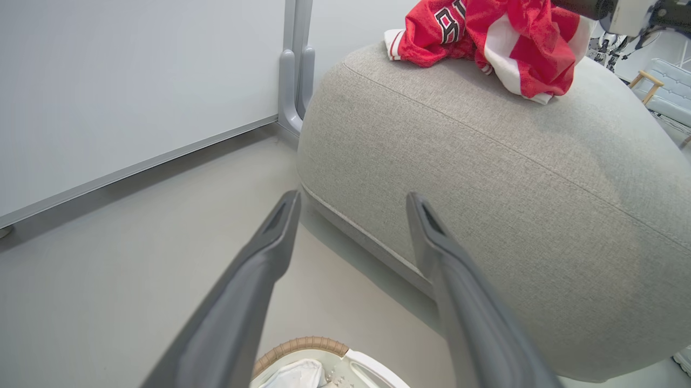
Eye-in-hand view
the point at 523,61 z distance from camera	11.5 inches.
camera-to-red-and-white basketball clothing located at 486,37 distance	11.7 inches.
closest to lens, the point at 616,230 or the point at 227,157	The point at 616,230.
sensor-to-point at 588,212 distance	9.9 inches.
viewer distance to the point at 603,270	9.9 inches.
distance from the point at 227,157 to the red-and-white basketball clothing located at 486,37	22.7 inches.
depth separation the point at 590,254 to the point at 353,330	6.5 inches.
